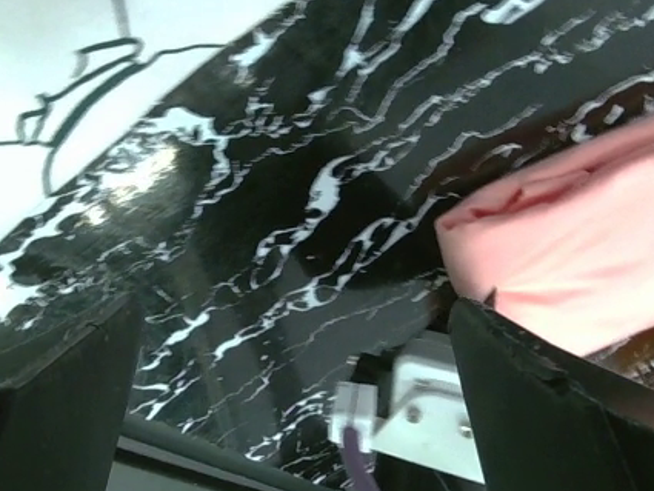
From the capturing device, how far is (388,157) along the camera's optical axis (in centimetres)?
28.9

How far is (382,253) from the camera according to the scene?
0.340 metres

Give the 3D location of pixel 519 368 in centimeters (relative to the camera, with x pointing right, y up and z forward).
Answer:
(3.3, -2.1, 10.6)

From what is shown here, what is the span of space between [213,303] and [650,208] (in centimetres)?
25.9

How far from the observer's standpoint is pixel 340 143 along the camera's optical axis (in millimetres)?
271

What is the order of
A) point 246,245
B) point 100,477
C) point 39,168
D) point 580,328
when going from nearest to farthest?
point 100,477
point 39,168
point 246,245
point 580,328

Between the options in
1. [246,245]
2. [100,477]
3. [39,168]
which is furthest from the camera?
[246,245]

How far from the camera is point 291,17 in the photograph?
218 mm

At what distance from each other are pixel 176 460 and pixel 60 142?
0.980ft

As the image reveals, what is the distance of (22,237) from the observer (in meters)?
0.241

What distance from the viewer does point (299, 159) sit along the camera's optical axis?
0.880 feet

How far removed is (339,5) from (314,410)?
307 mm

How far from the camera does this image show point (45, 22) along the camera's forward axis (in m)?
0.162

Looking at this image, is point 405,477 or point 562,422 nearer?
point 562,422

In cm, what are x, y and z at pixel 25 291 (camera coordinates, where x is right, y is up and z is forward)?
(-13.5, -2.1, 26.2)

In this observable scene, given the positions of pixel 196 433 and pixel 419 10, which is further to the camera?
pixel 196 433

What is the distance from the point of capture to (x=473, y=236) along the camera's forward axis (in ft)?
1.038

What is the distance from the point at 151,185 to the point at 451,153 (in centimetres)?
14.8

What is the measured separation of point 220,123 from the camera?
9.41 inches

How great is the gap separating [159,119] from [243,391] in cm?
21.8

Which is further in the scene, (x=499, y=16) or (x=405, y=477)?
(x=405, y=477)

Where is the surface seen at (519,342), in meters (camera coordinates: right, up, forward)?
(0.035, -0.018, 0.111)

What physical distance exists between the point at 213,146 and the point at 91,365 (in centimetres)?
14.7
